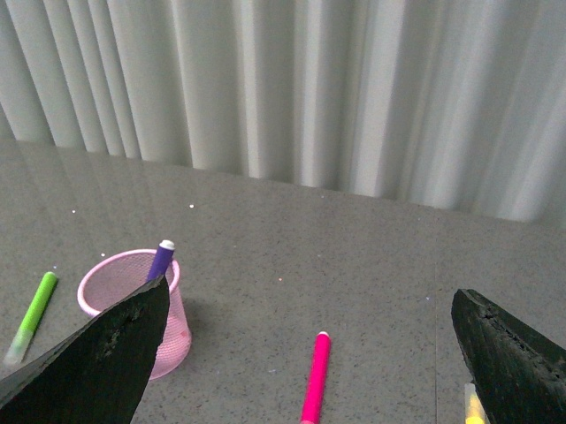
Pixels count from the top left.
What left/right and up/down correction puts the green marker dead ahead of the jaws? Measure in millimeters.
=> Left: 294mm; down: 233mm.
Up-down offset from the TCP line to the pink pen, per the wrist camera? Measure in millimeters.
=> Down: 233mm.
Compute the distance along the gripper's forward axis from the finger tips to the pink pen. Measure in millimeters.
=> 127mm.
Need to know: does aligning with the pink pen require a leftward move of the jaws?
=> No.
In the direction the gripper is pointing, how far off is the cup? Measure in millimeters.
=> 204mm.
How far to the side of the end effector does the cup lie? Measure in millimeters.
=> Left: 174mm.
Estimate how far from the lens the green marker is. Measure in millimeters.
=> 391mm.
